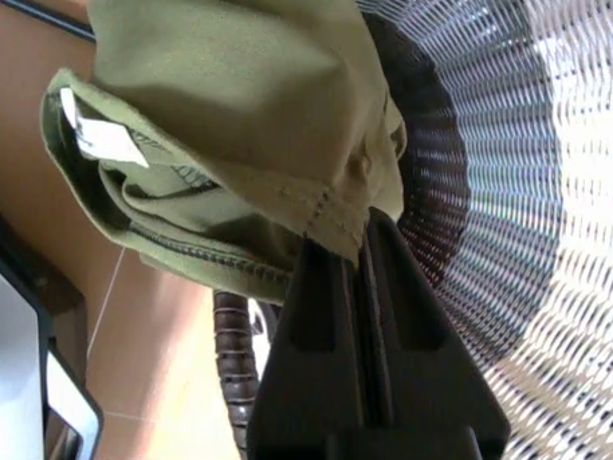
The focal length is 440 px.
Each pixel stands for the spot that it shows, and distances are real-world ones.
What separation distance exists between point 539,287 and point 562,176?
117mm

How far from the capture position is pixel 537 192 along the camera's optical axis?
42.9 centimetres

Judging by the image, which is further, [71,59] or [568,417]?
[71,59]

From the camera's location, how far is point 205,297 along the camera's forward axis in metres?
0.654

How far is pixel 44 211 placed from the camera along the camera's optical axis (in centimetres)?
58.0

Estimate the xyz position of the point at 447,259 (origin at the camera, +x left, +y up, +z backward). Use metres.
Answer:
(-0.184, -0.038, -0.563)

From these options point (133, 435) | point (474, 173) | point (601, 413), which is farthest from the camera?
point (133, 435)

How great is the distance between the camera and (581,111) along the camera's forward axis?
1.156 ft

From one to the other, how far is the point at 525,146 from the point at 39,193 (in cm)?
58.7

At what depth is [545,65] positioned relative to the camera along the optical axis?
365 mm

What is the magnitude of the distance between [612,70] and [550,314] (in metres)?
0.230

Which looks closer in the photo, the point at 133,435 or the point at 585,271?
the point at 585,271

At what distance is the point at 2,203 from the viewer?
56.7 cm

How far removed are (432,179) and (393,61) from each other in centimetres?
16.0

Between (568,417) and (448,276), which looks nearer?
(568,417)

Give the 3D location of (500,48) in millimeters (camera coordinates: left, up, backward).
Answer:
(-180, 168, -396)

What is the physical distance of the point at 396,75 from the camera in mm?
519

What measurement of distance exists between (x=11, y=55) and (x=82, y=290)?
1.020 ft

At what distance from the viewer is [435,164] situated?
56.1cm

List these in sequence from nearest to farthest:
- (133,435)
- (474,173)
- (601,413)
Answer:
(601,413), (474,173), (133,435)

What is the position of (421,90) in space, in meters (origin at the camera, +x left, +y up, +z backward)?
(-0.137, 0.166, -0.514)

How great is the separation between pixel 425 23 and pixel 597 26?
17.2 cm

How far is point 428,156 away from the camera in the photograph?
0.563 m
